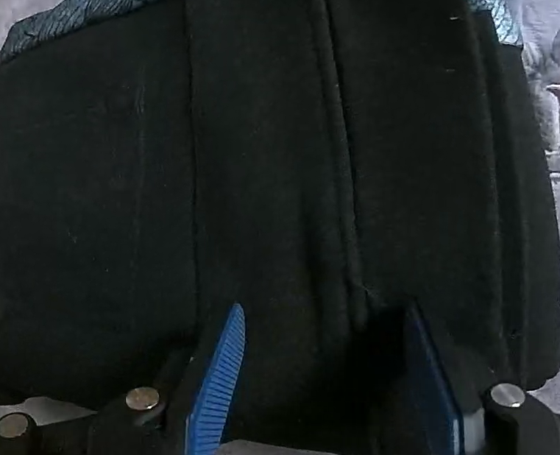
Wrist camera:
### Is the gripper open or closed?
The gripper is open.

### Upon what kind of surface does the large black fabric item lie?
The black fabric item lies on a pale grey, cloth-like surface.

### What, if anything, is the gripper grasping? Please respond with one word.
Nothing

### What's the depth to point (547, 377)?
The camera sees point (547, 377) at a depth of 118 mm.

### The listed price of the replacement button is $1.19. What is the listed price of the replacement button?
The listed price of the replacement button is $1.19.

